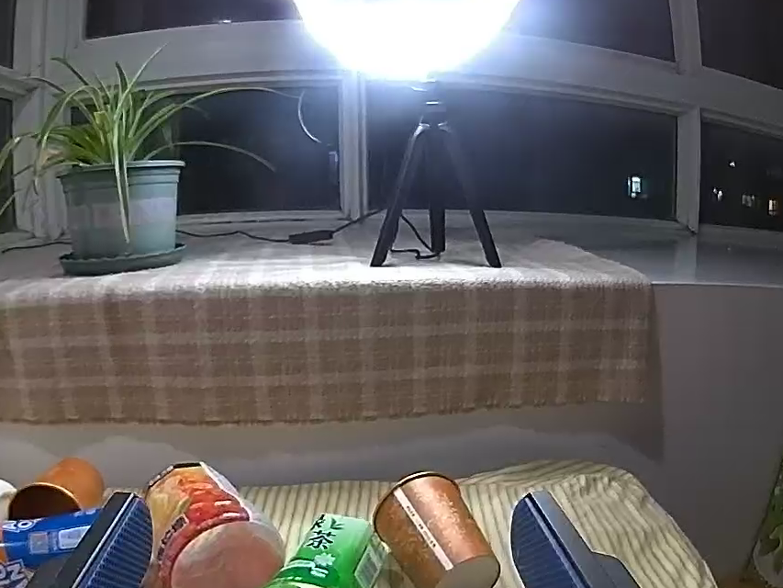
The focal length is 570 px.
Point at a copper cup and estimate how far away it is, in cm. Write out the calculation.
Position in the image: (422, 515)
Edge pixels: (400, 561), (475, 520)
Size in pixels = √((475 - 400)² + (561 - 520)²) = 85 px
True size ≈ 5.7 cm
Depth = focal length × true size / size in pixels = 570 × 5.7 / 85 = 38.2 cm
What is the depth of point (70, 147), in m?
0.524
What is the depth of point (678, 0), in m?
1.070
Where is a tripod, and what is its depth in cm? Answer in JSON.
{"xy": [432, 134], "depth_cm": 53.6}
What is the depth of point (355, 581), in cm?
31.8
